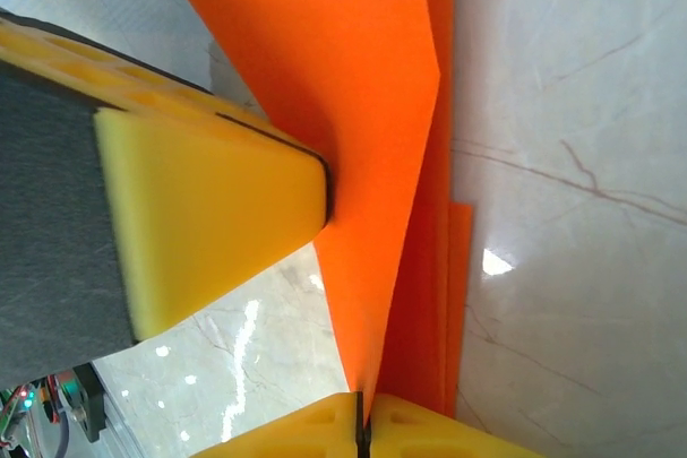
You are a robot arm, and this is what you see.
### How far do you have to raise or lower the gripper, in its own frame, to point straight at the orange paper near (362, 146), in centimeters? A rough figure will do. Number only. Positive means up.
5

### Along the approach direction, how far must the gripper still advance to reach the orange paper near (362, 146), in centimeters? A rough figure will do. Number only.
1

